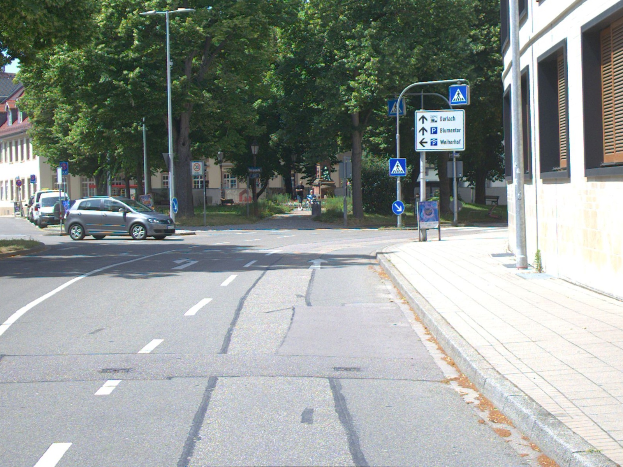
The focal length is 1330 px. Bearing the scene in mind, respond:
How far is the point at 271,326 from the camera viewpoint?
15.7 metres

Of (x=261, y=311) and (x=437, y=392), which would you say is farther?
(x=261, y=311)

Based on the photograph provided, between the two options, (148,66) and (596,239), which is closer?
(596,239)

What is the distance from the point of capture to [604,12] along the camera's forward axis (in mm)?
17578

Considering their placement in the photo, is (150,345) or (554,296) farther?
(554,296)

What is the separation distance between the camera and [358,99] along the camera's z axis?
61896 millimetres

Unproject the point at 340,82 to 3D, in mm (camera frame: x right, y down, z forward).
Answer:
(1386, -7051, 62672)

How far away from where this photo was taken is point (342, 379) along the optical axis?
11.2 metres

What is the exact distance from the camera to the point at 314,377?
1138 centimetres

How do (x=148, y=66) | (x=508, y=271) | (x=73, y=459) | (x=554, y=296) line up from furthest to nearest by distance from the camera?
(x=148, y=66) → (x=508, y=271) → (x=554, y=296) → (x=73, y=459)

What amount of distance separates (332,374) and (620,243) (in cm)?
665

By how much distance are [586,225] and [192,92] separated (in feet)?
142

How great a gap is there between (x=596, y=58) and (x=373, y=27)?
45.2m

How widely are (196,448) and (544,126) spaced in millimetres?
16974

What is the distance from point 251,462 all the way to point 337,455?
0.51m

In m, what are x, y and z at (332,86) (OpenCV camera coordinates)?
(1.03, -7.12, 65.15)

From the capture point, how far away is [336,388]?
10.6m

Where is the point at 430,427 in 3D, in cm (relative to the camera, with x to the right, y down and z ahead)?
(79, 128, 891)

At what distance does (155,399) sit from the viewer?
10059 millimetres

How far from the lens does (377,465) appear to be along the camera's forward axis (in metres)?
7.62

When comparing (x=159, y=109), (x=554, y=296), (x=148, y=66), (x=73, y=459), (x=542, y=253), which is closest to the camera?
(x=73, y=459)

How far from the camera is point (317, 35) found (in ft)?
221

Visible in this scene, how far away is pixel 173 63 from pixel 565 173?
4160 centimetres
